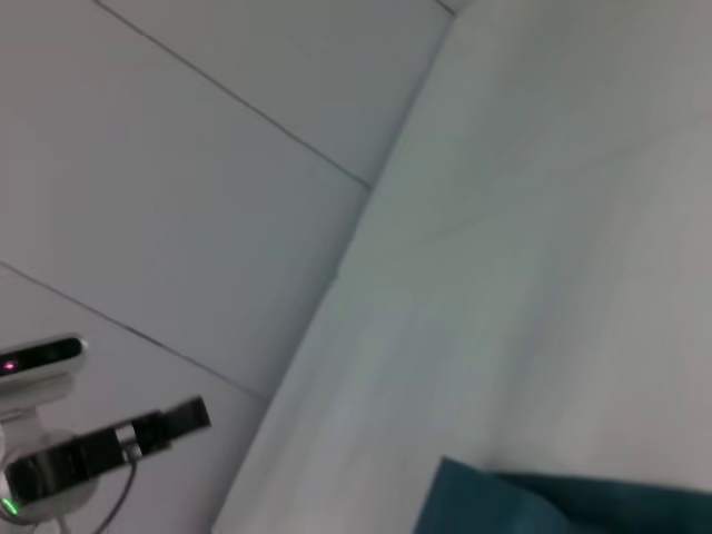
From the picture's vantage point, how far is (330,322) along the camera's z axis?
0.94 m

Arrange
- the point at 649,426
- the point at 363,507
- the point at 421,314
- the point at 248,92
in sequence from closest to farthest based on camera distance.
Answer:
the point at 649,426 → the point at 363,507 → the point at 421,314 → the point at 248,92

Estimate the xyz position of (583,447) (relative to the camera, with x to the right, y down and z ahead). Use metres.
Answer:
(0.132, 0.106, 0.404)

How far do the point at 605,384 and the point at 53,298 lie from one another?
2.493ft

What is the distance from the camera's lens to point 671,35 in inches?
22.54

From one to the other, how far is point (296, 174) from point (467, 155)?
0.35 meters

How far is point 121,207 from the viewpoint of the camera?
96.6 cm

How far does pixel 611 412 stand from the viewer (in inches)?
15.80

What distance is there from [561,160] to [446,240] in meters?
0.17

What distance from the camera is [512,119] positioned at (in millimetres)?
767

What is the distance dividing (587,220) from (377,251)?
42.5cm

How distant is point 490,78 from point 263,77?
0.37 m

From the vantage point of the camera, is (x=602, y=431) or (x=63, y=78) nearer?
(x=602, y=431)

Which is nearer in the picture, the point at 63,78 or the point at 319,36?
the point at 63,78

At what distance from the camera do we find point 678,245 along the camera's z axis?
16.90 inches

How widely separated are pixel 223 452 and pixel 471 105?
61.3cm

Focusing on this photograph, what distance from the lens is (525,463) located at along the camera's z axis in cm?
44.1

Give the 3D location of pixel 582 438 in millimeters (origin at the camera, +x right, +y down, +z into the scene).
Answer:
(133, 102, 409)

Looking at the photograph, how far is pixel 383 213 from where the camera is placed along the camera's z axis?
1.00 m

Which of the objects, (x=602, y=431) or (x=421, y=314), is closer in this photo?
(x=602, y=431)

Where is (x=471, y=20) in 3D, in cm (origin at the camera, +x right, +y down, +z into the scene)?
(18.0, -41.3, 112.1)

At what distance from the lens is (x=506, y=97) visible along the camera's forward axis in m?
0.82

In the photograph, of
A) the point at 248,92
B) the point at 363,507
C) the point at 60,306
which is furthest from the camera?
the point at 248,92
